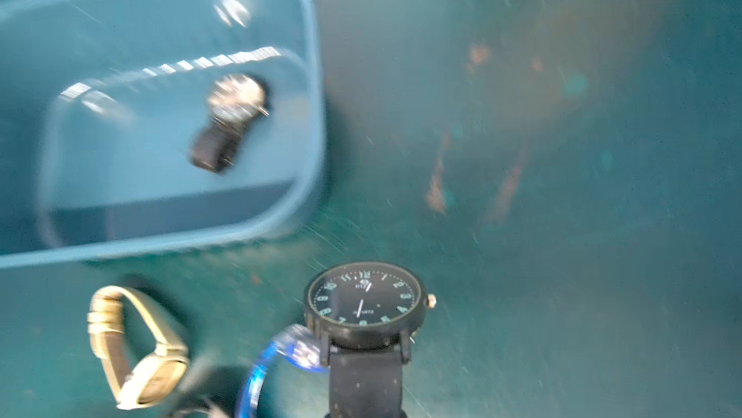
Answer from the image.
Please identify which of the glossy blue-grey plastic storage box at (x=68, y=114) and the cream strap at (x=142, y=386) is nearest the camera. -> The cream strap.
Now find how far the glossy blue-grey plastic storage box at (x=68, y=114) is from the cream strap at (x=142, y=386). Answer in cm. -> 21.9cm.
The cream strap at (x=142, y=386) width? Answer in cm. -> 5.0cm.
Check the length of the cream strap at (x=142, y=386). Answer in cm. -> 8.2cm.
